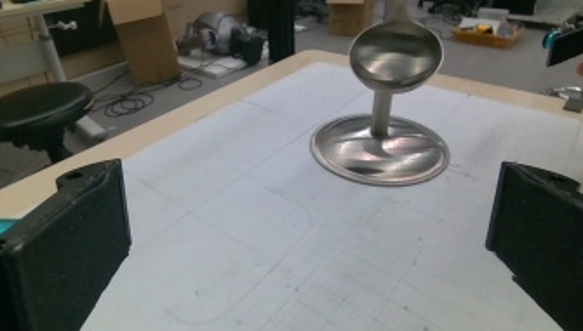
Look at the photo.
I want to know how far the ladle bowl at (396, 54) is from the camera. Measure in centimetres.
Maybe 30 centimetres.
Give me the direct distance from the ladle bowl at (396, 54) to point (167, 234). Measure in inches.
~9 inches
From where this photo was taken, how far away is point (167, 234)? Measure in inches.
Estimated at 12 inches.
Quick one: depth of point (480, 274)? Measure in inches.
Maybe 11 inches.
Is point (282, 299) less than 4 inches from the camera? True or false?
False
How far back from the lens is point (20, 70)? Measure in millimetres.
That's 1678 millimetres.
